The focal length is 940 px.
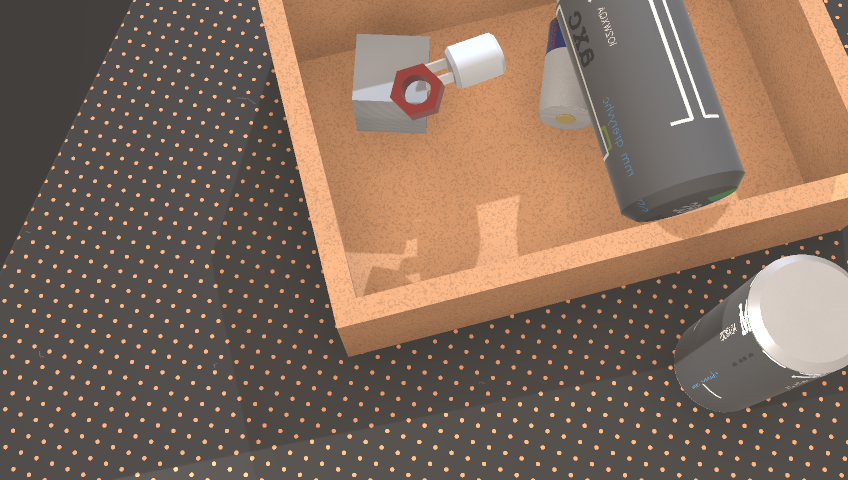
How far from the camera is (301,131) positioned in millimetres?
493

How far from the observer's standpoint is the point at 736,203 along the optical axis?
0.481m

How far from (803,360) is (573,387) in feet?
0.507

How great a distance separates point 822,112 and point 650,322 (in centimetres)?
15.0

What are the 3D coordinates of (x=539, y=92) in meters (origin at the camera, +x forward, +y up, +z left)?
(0.580, 0.091, -0.071)

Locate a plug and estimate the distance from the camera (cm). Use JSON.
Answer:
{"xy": [470, 62], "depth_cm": 51.8}

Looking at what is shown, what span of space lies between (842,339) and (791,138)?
198mm

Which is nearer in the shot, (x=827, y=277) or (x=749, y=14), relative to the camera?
(x=827, y=277)

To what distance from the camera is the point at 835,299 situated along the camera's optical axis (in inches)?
15.95

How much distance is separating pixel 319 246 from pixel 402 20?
17.2cm

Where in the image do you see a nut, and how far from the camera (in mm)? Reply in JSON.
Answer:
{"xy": [410, 78], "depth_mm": 515}

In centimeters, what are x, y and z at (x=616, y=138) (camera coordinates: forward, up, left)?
(49.3, 5.3, -10.1)

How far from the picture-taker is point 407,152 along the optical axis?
0.567m

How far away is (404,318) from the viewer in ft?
1.570

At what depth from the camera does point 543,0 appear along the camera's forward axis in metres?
0.592

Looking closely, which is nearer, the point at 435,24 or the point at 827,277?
the point at 827,277

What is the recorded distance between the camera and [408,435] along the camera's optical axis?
0.519m

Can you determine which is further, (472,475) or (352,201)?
(352,201)

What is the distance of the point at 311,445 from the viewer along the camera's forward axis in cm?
51.8
